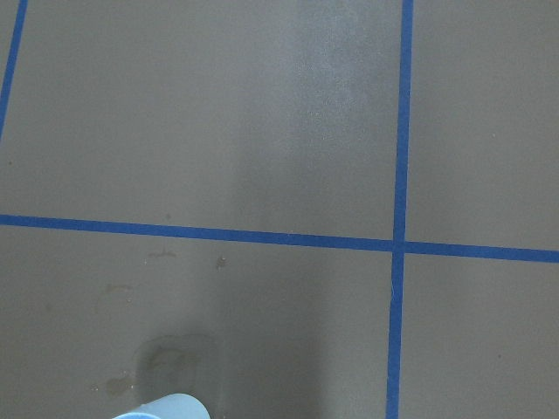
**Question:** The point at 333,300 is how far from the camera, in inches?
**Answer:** Maybe 13.7in.

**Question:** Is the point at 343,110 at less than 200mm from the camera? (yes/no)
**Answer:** No.

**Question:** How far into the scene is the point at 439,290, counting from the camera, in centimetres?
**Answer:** Approximately 33.9cm.

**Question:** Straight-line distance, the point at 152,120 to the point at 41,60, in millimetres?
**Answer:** I get 141mm.

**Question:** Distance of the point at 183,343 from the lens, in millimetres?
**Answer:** It's roughly 356mm from the lens.

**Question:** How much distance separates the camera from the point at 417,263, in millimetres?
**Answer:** The depth is 344mm.

